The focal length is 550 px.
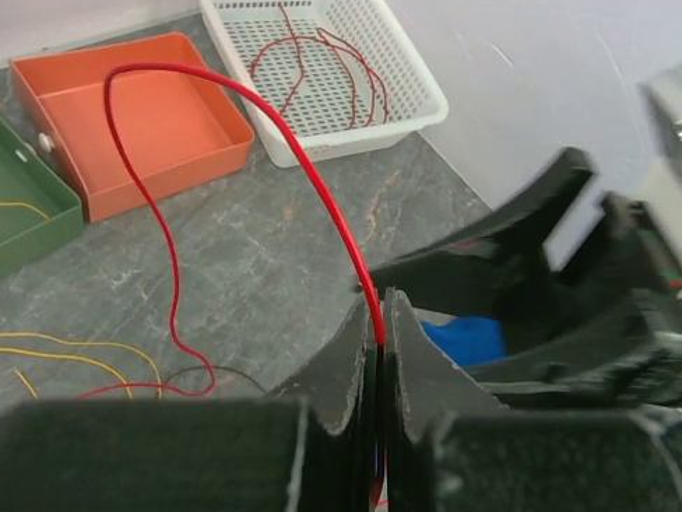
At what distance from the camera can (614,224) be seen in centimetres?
22.1

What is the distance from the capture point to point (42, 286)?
1.842ft

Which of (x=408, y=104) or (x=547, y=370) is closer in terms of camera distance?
(x=547, y=370)

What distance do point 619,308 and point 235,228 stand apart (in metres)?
0.526

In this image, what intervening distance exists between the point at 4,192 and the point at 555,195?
0.566 metres

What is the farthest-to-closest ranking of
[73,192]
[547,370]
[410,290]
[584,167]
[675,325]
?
[73,192]
[410,290]
[584,167]
[547,370]
[675,325]

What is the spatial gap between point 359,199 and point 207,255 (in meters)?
0.217

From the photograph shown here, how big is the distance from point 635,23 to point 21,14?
0.704 meters

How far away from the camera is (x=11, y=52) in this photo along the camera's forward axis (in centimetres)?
67.9

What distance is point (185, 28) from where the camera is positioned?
778 millimetres

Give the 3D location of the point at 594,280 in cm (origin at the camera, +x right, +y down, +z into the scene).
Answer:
(10.7, 1.0, 22.3)

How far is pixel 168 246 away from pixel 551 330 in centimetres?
47.3

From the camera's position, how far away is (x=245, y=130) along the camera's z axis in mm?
663

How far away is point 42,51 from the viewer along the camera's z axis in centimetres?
70.0

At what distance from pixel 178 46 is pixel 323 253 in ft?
1.053

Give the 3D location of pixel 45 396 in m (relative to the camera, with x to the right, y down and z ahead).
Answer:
(-0.265, 0.126, 0.519)

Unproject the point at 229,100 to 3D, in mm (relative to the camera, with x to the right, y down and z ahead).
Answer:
(-133, -188, 665)

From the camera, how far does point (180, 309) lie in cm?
59.2

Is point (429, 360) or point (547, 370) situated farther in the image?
point (547, 370)

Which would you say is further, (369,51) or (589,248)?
(369,51)

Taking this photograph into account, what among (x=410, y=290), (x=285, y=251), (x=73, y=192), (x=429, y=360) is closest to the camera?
(x=429, y=360)

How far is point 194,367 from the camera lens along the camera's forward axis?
0.570 metres

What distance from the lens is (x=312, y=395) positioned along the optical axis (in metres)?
0.080
